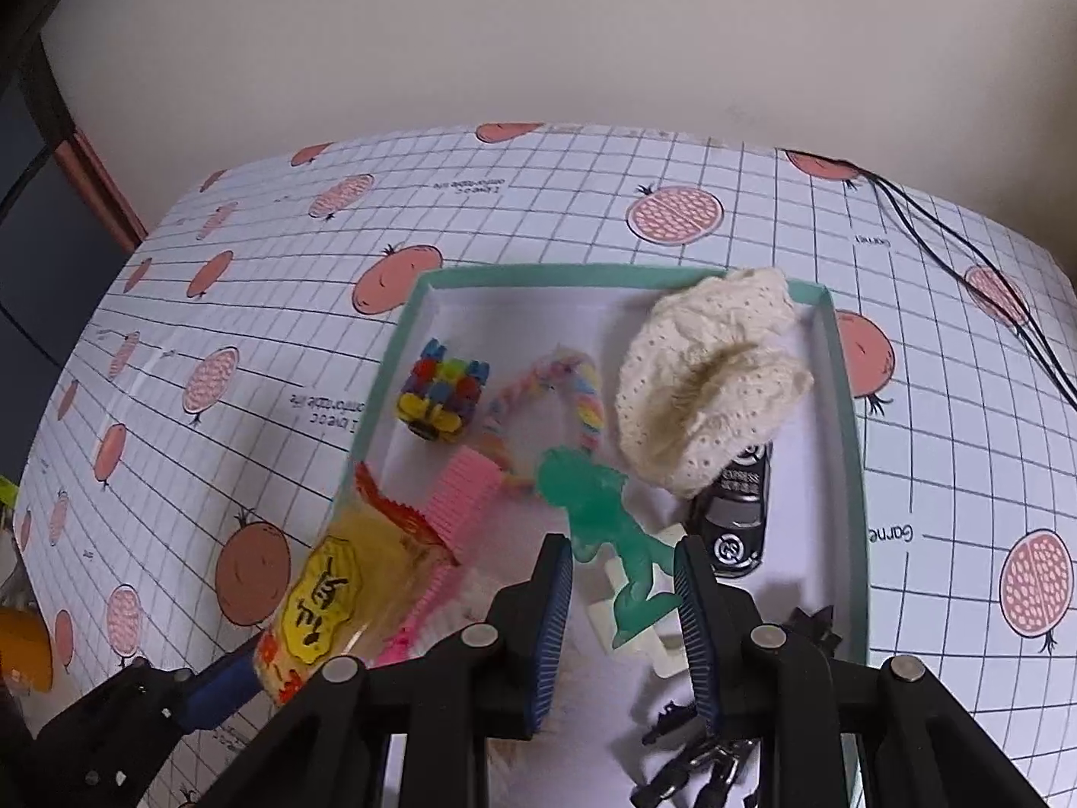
**Question:** the cream crochet cloth at (678,360) how wide
Use a full sentence.
**Answer:** Side to side, the width of the cream crochet cloth at (678,360) is about 9.5 cm.

**Question:** If I'm looking through this camera, how far away is the black toy car at (729,512)? Use a full sentence.
**Answer:** The black toy car at (729,512) sits 17.7 cm from the camera.

**Question:** Estimate depth: the cream crochet cloth at (678,360). Use a full sentence.
**Answer:** Seen from the camera, the cream crochet cloth at (678,360) lies at a depth of 19.9 cm.

